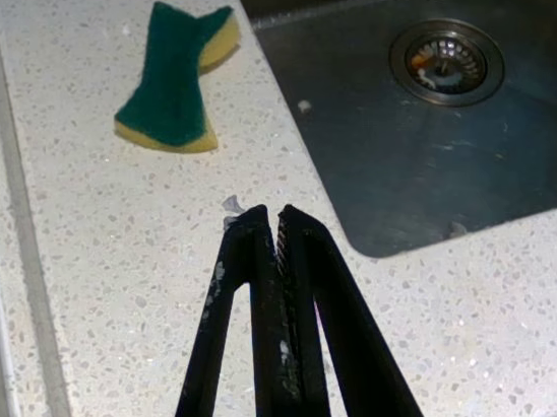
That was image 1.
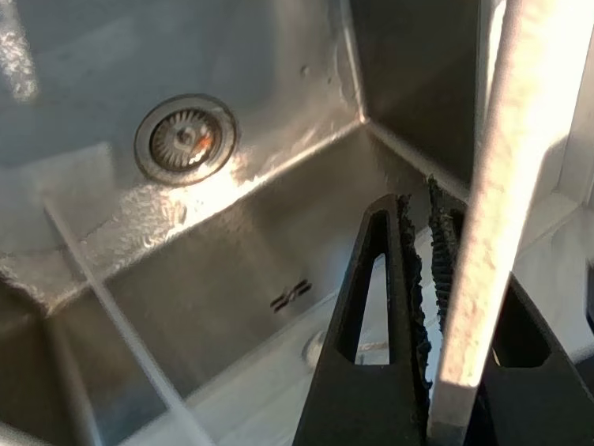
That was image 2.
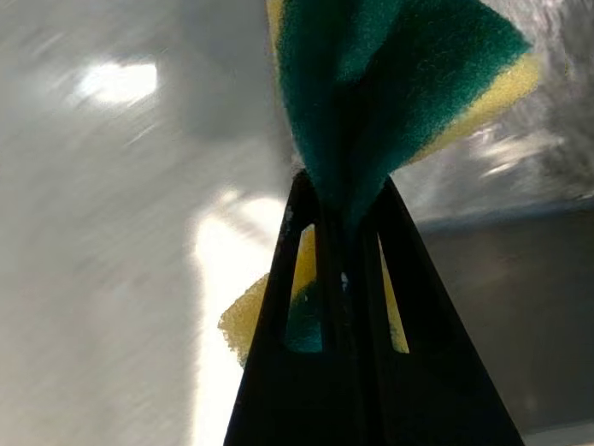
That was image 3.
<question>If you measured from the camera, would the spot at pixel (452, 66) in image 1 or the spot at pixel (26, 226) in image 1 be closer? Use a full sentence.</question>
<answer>Of the spot at pixel (452, 66) in image 1 and the spot at pixel (26, 226) in image 1, the camera is closer to the spot at pixel (26, 226) in image 1.</answer>
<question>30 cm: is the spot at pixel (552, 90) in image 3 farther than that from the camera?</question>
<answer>yes</answer>
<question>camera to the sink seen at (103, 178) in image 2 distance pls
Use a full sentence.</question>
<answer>The sink seen at (103, 178) in image 2 has a depth from the camera of 56.5 cm.</answer>
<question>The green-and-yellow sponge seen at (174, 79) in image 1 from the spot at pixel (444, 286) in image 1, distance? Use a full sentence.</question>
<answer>From the green-and-yellow sponge seen at (174, 79) in image 1 to the spot at pixel (444, 286) in image 1 it is 17.4 cm.</answer>
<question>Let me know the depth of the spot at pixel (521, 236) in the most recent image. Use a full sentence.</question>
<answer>The estimated depth of the spot at pixel (521, 236) in the most recent image from the camera is 44.4 cm.</answer>
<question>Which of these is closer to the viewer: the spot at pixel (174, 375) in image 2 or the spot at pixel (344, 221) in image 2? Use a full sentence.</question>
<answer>When the spot at pixel (174, 375) in image 2 and the spot at pixel (344, 221) in image 2 are compared by distance to the camera, the closer is the spot at pixel (174, 375) in image 2.</answer>
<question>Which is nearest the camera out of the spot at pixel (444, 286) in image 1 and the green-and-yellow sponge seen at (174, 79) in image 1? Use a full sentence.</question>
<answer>In the comparison between the spot at pixel (444, 286) in image 1 and the green-and-yellow sponge seen at (174, 79) in image 1, the closer to the camera is the spot at pixel (444, 286) in image 1.</answer>
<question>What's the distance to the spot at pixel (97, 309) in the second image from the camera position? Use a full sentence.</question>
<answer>Measured from the camera, the spot at pixel (97, 309) in the second image is 62.8 cm away.</answer>
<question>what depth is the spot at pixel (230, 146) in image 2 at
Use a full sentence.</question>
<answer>The camera's distance to the spot at pixel (230, 146) in image 2 comes out to 64.0 cm.</answer>
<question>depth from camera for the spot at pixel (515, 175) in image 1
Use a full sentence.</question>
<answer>As far as I can tell, the spot at pixel (515, 175) in image 1 is 62.8 cm from the camera.</answer>
